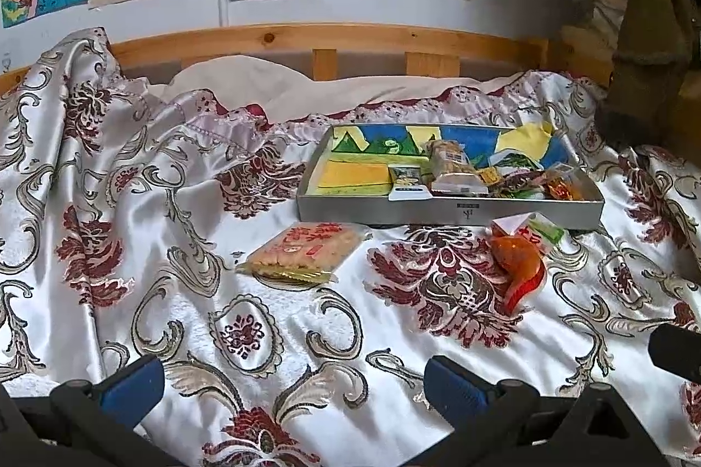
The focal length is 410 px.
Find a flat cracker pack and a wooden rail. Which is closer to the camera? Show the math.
Flat cracker pack: pixel (306, 253), depth ≈ 34.1 cm
Wooden rail: pixel (292, 36), depth ≈ 70.4 cm
Depths: 34.1 < 70.4
Closer to the camera: flat cracker pack
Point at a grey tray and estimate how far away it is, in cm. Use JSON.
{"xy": [451, 212], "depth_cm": 40.1}
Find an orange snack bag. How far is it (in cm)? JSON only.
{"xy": [520, 261], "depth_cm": 33.6}
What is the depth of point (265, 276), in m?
0.346
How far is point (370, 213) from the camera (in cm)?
42.9
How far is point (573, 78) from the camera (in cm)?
58.8
